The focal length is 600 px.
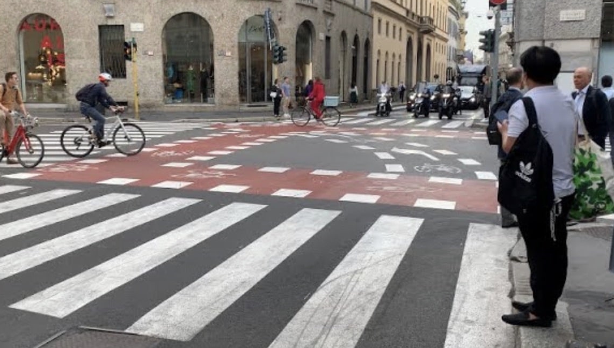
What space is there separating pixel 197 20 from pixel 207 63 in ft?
6.89

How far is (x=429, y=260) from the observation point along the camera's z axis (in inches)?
229

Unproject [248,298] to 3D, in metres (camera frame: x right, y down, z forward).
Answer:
(-0.46, 0.99, 4.76)

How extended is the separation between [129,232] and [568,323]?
15.0 ft

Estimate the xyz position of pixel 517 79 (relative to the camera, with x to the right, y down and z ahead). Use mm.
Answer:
(2276, -1027, 6537)

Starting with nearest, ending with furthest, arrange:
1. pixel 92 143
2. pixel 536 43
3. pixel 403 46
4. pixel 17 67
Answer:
pixel 92 143, pixel 536 43, pixel 17 67, pixel 403 46

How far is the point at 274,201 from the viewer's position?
8.44 metres

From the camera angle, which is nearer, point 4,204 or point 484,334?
point 484,334

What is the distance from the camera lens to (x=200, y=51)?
29.5m

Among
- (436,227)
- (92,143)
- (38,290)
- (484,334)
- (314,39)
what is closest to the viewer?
(484,334)

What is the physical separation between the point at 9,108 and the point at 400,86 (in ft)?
126

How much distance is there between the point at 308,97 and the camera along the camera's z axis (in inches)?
904

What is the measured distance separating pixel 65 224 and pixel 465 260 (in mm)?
4547

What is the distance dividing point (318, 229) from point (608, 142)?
485 inches

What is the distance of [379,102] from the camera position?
2826 centimetres

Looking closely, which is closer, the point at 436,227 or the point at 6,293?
the point at 6,293

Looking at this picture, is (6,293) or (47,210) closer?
(6,293)

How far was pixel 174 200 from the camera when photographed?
27.8 ft

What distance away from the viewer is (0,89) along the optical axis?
1195 cm

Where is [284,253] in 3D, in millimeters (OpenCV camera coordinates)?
(-221, 792, 5956)

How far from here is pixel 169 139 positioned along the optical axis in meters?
17.0

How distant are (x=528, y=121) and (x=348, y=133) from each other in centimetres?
1542

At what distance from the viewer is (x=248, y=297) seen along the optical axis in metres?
4.77
